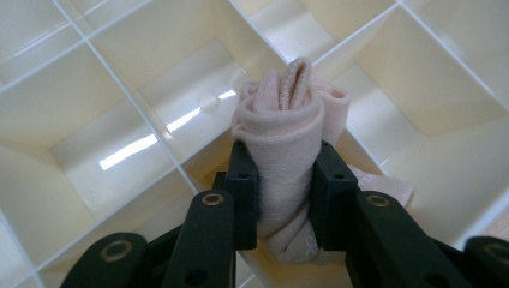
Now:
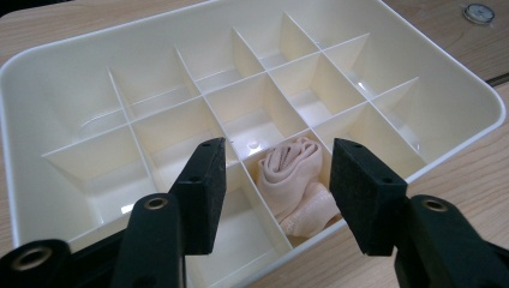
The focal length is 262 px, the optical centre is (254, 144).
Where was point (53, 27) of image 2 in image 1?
out of view
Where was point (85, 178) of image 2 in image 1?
out of view
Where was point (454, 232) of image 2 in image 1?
on the gripper
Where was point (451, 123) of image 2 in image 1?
out of view
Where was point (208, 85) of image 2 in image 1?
[120, 12]
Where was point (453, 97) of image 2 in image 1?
out of view
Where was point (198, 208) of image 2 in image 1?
on the gripper
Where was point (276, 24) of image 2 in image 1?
out of view
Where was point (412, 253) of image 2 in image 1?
on the gripper
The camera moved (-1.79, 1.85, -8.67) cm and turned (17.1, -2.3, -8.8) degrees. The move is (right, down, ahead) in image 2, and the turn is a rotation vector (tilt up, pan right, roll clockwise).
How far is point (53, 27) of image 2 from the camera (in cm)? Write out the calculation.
Same point in image 1: out of view, so can't triangulate
Depth ≈ 29.6 cm
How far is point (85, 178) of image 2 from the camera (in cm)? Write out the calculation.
Same point in image 1: out of view, so can't triangulate
Depth ≈ 20.6 cm
